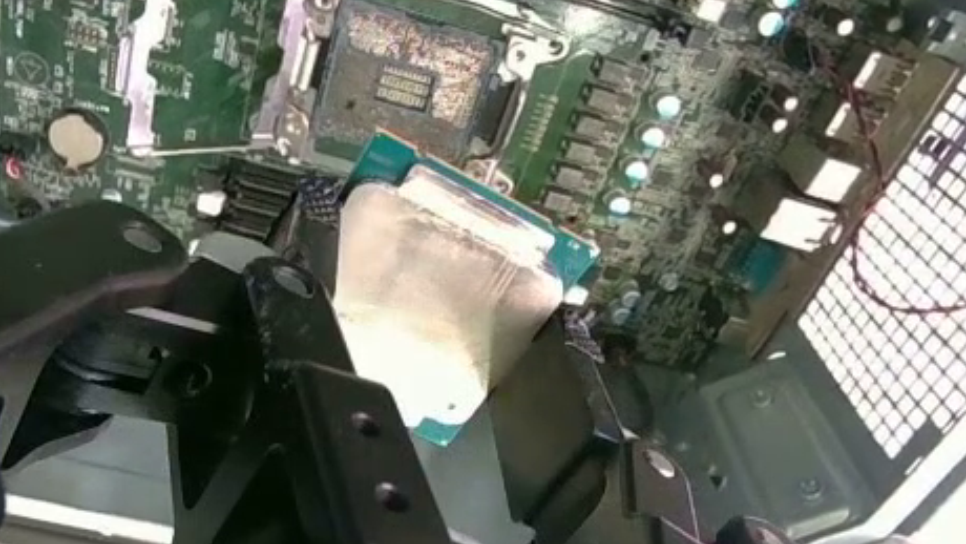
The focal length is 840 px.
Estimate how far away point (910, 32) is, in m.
0.278
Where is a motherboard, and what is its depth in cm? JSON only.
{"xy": [605, 26], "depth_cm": 28.6}
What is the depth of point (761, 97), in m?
0.291
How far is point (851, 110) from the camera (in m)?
0.285
